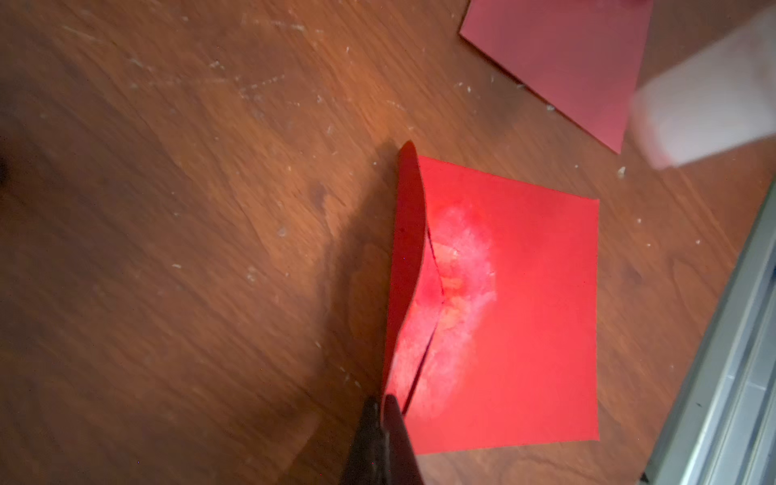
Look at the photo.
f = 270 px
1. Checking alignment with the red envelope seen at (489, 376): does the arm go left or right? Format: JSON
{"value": "right"}
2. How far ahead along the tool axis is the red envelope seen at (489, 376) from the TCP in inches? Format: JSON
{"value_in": 0.8}
